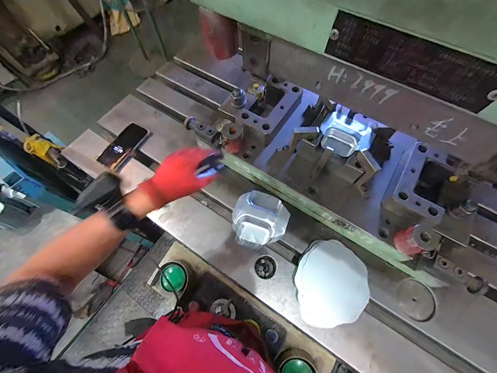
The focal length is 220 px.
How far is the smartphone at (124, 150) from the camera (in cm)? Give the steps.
Edges: (141, 126), (106, 167)
Real span parallel to the image plane: about 16.4 cm
Apparent span = sqrt((141 - 106)^2 + (167 - 126)^2) = 54 px
Depth = focal length * real span / apparent span = 220 * 16.4 / 54 = 66.8 cm
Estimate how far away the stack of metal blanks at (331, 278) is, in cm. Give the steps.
Edges: (331, 239), (331, 328)
Real span parallel to the image plane: about 20.4 cm
Apparent span = 328 - 239 = 89 px
Depth = focal length * real span / apparent span = 220 * 20.4 / 89 = 50.4 cm
